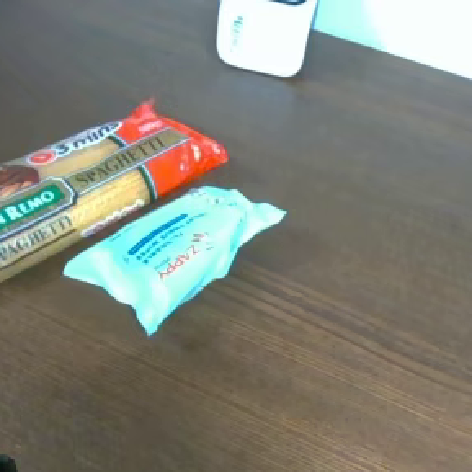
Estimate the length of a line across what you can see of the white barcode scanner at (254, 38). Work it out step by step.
Real size: about 9.1 cm
Edge pixels: (218, 38), (307, 38)
Apparent size = 307 - 218 = 89 px
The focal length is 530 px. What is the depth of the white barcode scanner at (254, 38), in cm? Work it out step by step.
Distance from the camera = focal length * real size / apparent size = 530 * 9.1 / 89 = 54.2 cm
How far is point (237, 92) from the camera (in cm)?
52.4
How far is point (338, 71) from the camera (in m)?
0.579
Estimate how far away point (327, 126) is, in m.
0.505
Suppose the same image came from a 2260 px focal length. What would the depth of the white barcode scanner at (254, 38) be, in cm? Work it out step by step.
Distance from the camera = focal length * real size / apparent size = 2260 * 9.1 / 89 = 231.1 cm
